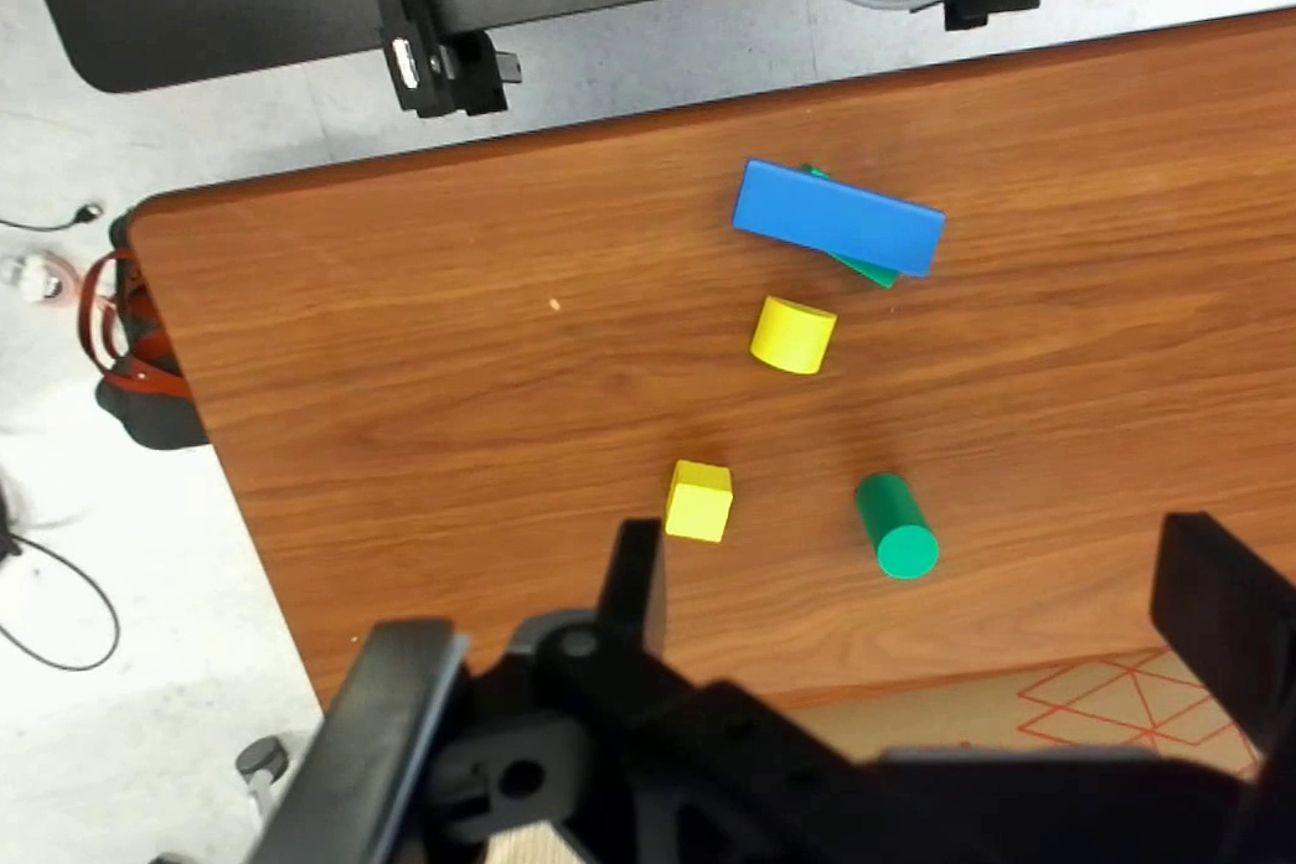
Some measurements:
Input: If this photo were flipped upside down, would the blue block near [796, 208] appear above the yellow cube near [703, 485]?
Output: No.
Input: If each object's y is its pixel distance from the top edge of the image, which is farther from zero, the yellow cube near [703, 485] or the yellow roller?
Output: The yellow cube.
